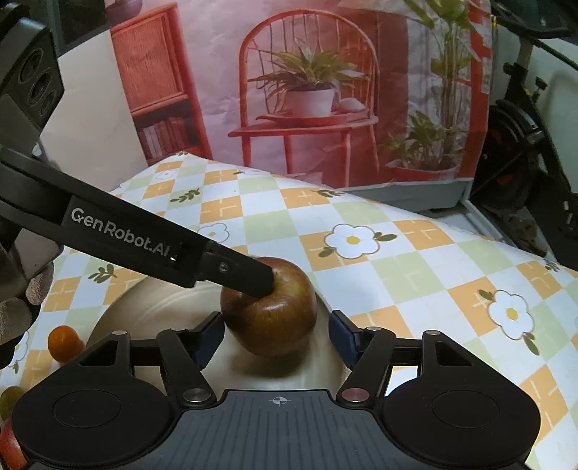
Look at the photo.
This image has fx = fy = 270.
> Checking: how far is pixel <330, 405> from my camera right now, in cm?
5.2 centimeters
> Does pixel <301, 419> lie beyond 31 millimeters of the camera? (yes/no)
yes
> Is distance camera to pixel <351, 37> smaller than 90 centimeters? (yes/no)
yes
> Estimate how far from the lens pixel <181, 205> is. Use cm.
36.9 centimeters
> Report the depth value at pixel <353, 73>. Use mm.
634 millimeters
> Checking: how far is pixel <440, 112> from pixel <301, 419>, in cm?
101.0 centimeters
